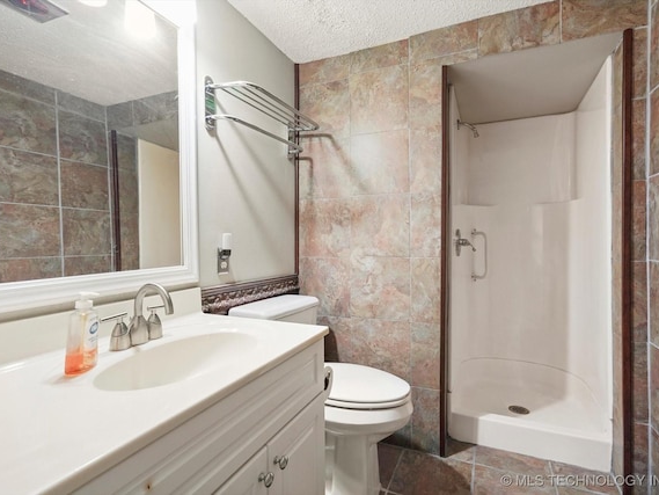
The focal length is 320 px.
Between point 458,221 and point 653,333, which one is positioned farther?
point 458,221

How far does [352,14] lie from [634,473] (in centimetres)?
235

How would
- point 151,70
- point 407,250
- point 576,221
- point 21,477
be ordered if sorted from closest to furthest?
point 21,477 < point 151,70 < point 407,250 < point 576,221

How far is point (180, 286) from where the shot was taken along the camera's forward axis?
1208mm

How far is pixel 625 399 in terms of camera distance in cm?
130

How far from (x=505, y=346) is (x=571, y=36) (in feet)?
6.50

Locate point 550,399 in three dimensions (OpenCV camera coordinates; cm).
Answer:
(142, 97, 201)

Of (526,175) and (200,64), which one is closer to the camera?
(200,64)

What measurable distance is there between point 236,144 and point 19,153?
80cm

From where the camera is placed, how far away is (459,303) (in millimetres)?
2096

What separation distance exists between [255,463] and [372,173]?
141 centimetres

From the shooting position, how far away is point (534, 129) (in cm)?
231

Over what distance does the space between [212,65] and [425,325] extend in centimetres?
155

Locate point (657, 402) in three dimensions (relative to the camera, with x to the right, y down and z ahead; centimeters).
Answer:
(129, 61, 122)

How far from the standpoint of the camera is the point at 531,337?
7.62 ft

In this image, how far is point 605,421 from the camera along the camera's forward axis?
1544mm

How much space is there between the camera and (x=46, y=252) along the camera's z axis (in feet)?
2.81

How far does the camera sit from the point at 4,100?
30.7 inches

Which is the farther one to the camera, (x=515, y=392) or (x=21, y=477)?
(x=515, y=392)

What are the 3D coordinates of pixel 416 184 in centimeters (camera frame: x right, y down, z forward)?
(45, -32, 165)

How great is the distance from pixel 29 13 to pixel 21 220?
526 millimetres

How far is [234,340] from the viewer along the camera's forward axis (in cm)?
103

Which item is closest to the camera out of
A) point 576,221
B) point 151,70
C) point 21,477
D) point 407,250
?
point 21,477
